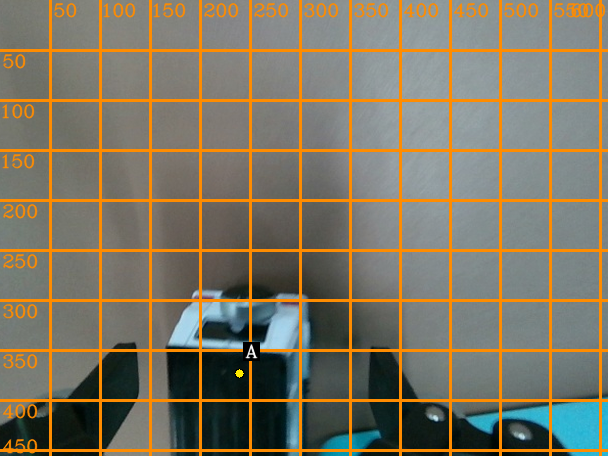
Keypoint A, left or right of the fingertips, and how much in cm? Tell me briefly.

Estimate: 0.3 cm left.

